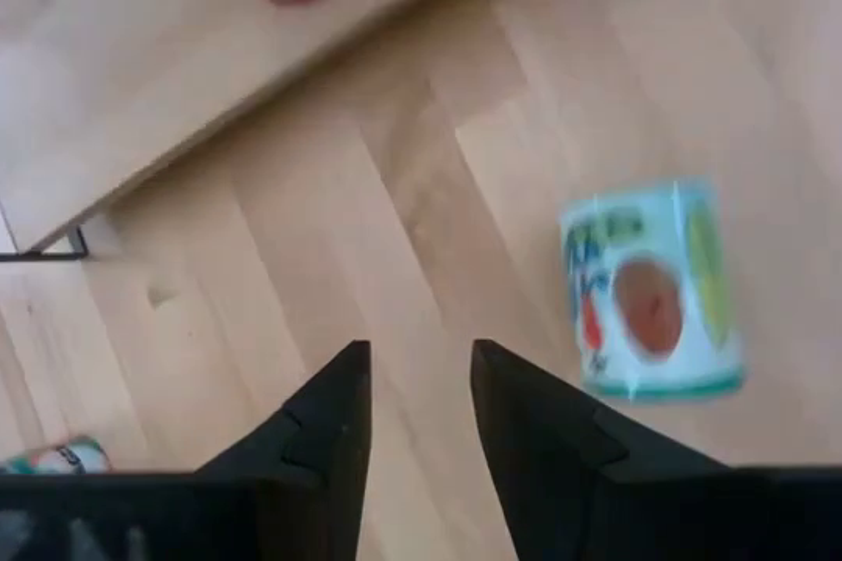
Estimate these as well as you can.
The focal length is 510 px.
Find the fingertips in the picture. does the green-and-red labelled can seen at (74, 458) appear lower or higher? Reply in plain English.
In the picture, the green-and-red labelled can seen at (74, 458) appears lower than the fingertips.
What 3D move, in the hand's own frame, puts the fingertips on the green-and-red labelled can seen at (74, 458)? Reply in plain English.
I'd say 22.1 centimetres to the left, 17.8 centimetres down and 18.3 centimetres forward.
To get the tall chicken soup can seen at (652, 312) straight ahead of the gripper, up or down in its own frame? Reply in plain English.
In the end effector's frame, the vertical direction toward the tall chicken soup can seen at (652, 312) is down.
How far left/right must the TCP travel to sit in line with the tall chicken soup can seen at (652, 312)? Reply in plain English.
Looks like 9.6 centimetres to the right.
